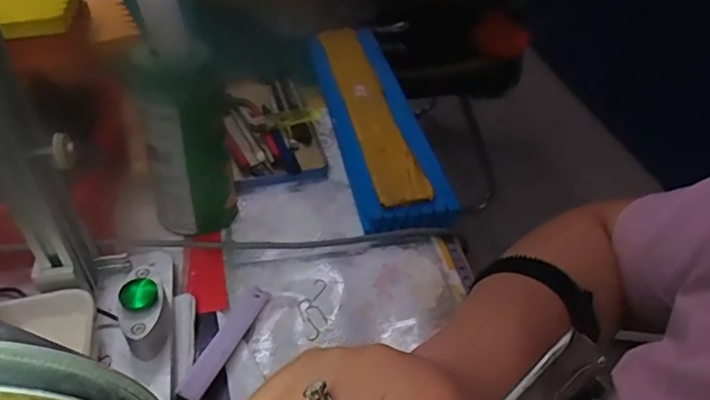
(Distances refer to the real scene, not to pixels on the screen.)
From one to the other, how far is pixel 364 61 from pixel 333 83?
4.4cm

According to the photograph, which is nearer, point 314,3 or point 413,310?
point 413,310

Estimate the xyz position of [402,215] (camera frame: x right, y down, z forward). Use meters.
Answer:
(0.039, 0.013, 0.443)

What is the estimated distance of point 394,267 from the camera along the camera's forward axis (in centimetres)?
43.0

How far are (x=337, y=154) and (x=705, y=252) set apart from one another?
329 mm

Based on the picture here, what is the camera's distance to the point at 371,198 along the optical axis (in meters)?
0.455

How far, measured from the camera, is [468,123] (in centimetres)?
130.8

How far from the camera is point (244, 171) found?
0.509 m

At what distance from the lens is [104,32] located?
41.9cm

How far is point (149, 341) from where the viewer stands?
350 mm

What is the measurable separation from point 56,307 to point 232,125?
11.00 inches

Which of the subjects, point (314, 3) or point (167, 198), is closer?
point (167, 198)

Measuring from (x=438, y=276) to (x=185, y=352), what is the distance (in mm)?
193

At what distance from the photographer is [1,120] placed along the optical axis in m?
0.270

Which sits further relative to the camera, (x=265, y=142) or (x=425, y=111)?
(x=425, y=111)

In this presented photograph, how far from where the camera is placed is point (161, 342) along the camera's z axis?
13.86 inches

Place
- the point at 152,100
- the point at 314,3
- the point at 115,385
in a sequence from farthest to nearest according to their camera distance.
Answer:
the point at 314,3 > the point at 152,100 > the point at 115,385

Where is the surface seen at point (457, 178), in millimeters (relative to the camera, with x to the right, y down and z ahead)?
(246, -52, 1302)

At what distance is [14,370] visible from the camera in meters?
0.145

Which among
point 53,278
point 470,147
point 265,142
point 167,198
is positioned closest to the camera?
point 53,278

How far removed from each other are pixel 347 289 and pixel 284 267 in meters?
0.053

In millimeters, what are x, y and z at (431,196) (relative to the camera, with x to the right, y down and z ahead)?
(64, -3, 449)

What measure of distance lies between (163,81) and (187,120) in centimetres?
3.3
